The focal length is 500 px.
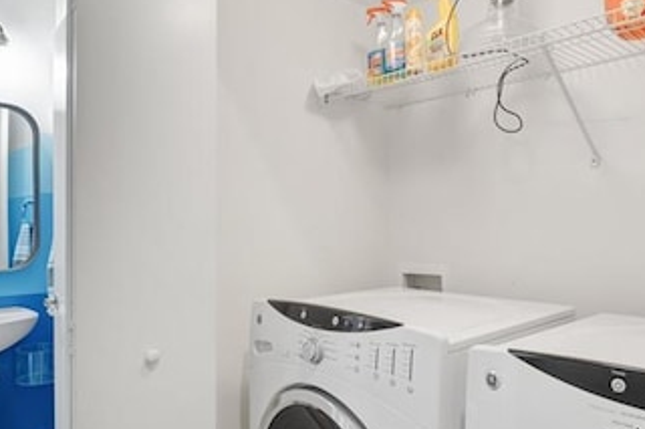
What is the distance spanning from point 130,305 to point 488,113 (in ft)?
4.53

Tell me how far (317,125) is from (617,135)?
102 cm

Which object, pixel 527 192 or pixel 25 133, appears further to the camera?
pixel 25 133

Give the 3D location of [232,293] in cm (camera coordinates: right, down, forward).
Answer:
(-31, 27, 170)

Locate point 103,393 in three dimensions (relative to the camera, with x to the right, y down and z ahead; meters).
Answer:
(-0.54, 0.45, 1.20)

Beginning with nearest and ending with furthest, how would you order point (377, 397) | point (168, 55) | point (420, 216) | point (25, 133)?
1. point (377, 397)
2. point (168, 55)
3. point (420, 216)
4. point (25, 133)

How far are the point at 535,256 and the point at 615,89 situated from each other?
57 centimetres

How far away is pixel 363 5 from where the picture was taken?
2199 mm

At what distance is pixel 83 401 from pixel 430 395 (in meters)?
0.82

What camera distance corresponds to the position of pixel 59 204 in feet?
5.86

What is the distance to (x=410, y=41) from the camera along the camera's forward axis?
1.65 meters

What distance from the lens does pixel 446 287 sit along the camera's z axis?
6.44ft

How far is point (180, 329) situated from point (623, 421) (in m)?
1.04

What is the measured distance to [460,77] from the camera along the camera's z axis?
1894 millimetres

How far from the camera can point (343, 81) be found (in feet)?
6.10

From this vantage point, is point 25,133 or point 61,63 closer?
point 61,63

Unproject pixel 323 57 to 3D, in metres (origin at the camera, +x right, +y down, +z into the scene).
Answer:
(0.00, -0.61, 2.05)

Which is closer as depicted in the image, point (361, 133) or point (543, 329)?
point (543, 329)

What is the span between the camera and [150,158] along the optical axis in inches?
52.4

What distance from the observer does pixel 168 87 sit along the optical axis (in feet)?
4.51

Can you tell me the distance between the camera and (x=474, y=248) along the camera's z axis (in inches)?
74.4

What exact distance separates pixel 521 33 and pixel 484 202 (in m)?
0.59

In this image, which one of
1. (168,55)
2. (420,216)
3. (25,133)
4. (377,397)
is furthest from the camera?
(25,133)
